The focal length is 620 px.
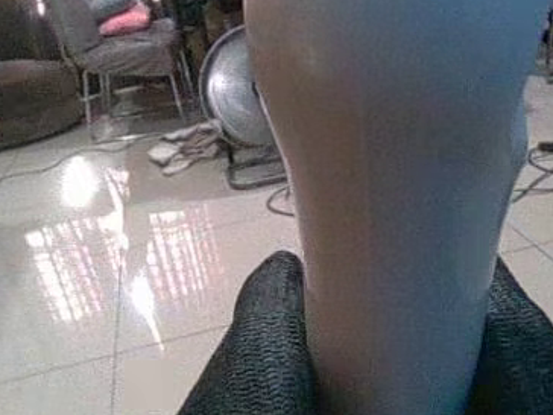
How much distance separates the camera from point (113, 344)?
56.17 inches

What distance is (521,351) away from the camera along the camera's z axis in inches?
2.57

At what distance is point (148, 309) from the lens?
1528 mm

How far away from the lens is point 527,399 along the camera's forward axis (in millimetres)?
60

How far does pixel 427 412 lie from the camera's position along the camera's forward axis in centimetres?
6.3

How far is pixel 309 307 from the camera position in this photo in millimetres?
66

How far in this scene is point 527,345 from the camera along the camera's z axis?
0.217ft

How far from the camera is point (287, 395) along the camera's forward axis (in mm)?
61

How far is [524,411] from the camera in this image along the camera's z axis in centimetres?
5.9

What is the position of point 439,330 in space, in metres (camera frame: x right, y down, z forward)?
(0.016, 0.012, 0.059)

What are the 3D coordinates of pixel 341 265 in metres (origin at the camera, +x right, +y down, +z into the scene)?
(0.006, 0.006, 0.058)
